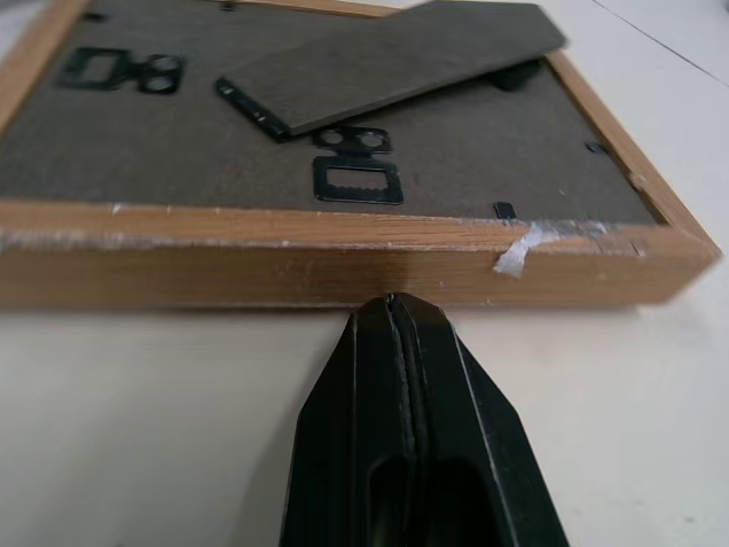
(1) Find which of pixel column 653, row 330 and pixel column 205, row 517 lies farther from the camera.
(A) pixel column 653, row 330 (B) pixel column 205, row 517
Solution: (A) pixel column 653, row 330
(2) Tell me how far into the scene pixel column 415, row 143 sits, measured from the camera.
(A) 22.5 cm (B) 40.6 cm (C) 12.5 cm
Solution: (C) 12.5 cm
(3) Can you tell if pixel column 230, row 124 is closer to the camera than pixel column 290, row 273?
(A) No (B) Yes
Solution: (A) No
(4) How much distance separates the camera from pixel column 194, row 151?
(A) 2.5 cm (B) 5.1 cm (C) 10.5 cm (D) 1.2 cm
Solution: (C) 10.5 cm
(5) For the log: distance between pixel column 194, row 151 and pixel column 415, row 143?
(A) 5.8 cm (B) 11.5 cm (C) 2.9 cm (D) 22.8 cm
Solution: (A) 5.8 cm
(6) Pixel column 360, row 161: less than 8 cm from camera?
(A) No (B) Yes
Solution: (A) No
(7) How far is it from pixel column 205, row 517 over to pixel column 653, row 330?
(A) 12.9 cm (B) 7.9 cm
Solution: (A) 12.9 cm
